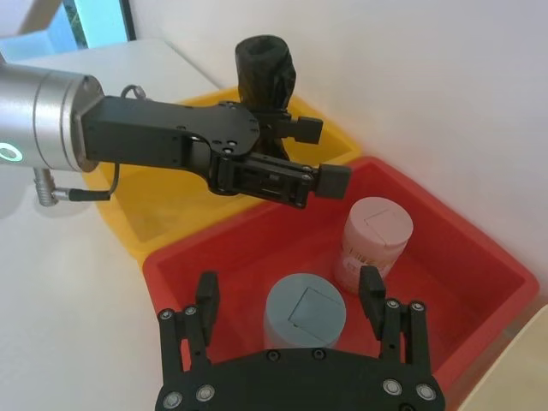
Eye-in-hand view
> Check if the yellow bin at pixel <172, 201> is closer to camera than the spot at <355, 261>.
No.
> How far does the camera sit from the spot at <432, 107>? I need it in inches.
Close to 11.2in.
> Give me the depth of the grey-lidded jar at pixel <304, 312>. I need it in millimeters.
Its depth is about 202mm.
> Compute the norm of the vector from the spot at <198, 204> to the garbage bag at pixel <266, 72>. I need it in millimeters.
Around 162mm, point to point.
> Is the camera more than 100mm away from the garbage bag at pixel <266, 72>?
Yes.
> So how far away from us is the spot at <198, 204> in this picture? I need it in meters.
It's about 0.366m away.
